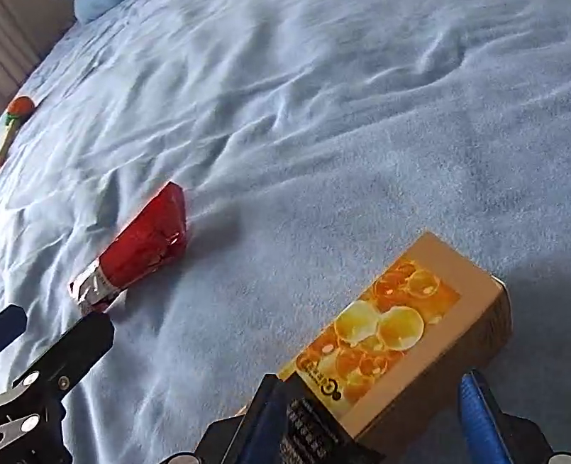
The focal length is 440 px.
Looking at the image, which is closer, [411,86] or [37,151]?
[411,86]

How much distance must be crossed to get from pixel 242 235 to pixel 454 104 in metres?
0.137

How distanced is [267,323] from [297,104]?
159mm

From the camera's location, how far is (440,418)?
13.4cm

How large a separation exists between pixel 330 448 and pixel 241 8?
1.655 feet

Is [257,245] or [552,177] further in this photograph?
[257,245]

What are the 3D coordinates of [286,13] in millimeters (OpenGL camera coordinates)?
(-8, 220, -403)

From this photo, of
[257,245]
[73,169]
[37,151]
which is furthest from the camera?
[37,151]

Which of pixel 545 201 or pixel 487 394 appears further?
pixel 545 201

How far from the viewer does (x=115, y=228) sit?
32.3cm

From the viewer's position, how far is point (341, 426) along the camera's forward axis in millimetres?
116

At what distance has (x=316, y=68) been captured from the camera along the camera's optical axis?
0.308 meters

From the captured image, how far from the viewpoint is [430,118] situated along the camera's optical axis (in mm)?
222

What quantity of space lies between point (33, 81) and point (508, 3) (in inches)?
57.13

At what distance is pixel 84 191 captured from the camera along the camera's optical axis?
0.394 m

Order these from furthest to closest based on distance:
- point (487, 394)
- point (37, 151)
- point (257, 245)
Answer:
point (37, 151) → point (257, 245) → point (487, 394)

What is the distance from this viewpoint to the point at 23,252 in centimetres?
40.7

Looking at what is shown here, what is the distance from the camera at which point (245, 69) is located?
36.3cm

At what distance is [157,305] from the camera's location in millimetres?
247

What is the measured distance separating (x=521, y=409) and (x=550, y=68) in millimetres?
189

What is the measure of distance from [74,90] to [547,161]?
2.514 ft

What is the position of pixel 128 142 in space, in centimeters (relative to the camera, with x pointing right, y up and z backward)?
(-15.5, 8.8, -40.1)

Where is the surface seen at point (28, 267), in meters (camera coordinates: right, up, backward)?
(-0.256, -0.028, -0.374)
